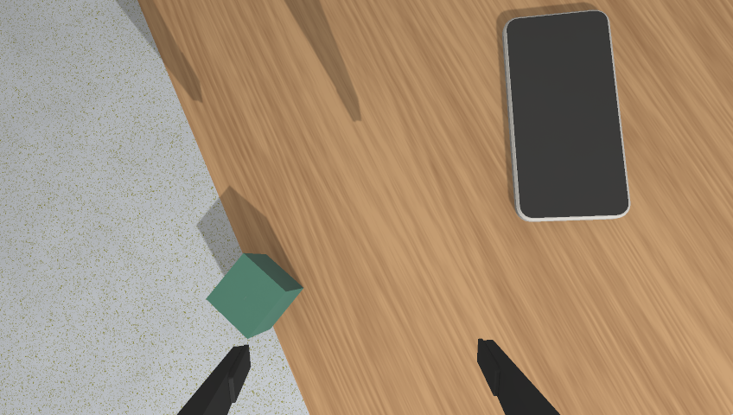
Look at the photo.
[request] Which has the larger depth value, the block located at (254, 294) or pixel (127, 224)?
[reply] My answer is pixel (127, 224).
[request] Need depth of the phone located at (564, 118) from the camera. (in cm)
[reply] 28.0 cm or so.
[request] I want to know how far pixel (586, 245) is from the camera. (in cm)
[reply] Looks like 27.5 cm.
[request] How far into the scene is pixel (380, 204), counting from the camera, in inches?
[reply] Close to 11.8 in.
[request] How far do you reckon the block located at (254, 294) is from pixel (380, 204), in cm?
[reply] That's roughly 11.0 cm.
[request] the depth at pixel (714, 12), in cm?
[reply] Somewhere near 28.4 cm.
